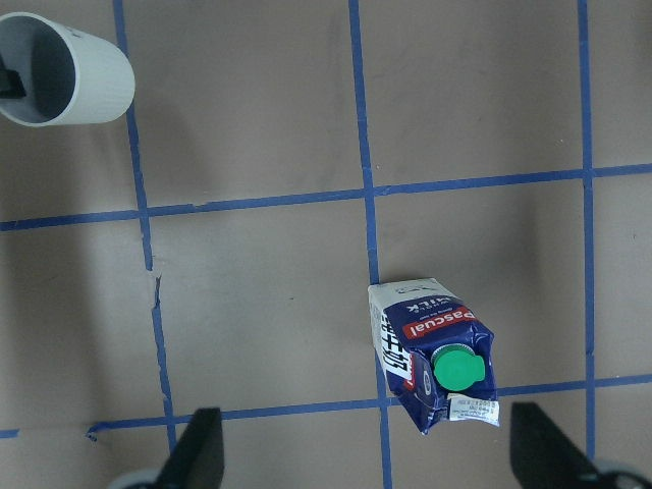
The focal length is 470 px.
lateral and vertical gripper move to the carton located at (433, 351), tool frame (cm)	right 6 and down 4
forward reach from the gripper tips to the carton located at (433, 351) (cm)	18
